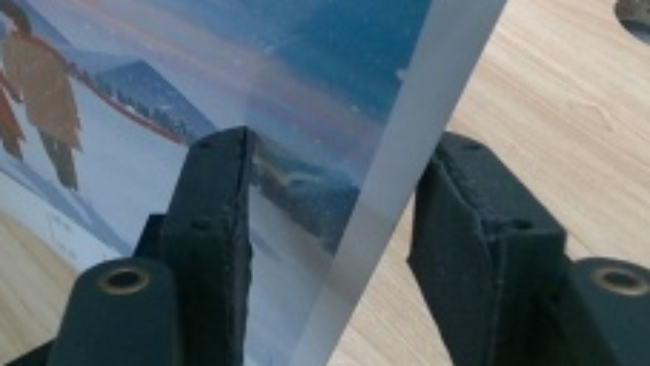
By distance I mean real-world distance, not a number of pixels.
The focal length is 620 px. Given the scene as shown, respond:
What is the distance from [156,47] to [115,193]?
56 millimetres

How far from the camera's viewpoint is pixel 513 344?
8.1 centimetres

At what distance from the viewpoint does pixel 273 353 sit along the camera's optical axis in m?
0.15

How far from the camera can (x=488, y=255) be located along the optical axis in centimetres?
7.8

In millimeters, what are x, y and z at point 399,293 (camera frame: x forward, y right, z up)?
(213, 24, -36)

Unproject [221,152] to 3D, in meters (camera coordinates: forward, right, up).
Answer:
(0.089, -0.015, 0.004)

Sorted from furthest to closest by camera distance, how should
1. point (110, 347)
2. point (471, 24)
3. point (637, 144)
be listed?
point (637, 144), point (471, 24), point (110, 347)

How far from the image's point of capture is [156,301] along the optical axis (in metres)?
0.06

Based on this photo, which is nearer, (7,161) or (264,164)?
(264,164)

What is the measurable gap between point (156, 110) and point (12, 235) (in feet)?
0.34

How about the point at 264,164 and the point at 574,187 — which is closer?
the point at 264,164

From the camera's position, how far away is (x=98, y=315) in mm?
61

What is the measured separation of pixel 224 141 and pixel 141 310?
0.04 m

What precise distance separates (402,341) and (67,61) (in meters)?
0.13

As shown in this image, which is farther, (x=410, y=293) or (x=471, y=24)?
(x=410, y=293)

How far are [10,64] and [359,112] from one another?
0.296 ft

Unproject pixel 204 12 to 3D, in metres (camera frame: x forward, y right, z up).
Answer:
(0.103, -0.020, 0.029)

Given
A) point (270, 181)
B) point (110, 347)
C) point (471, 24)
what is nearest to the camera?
point (110, 347)

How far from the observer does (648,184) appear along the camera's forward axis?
10.41 inches

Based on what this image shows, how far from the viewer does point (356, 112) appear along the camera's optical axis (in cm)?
10.2

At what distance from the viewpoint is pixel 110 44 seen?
0.12m

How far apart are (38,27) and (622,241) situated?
215 mm

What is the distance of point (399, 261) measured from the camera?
220mm
